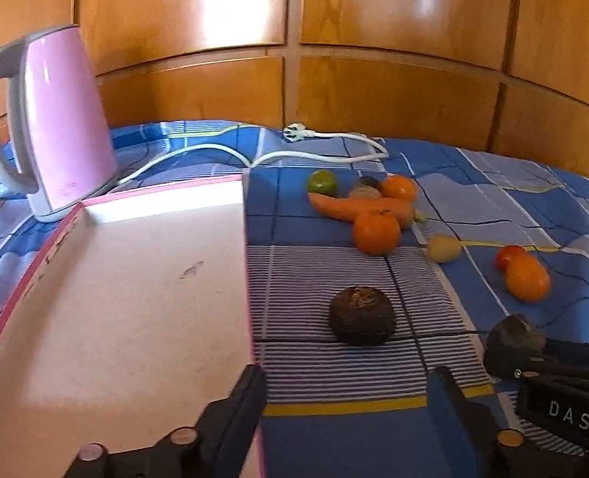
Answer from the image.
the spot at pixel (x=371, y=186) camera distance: 0.324 m.
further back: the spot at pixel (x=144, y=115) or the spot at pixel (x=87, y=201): The spot at pixel (x=144, y=115).
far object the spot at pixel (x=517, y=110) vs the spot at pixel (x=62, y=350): The spot at pixel (x=517, y=110).
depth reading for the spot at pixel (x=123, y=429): 0.136 m.
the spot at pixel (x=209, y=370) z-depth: 0.169 m.
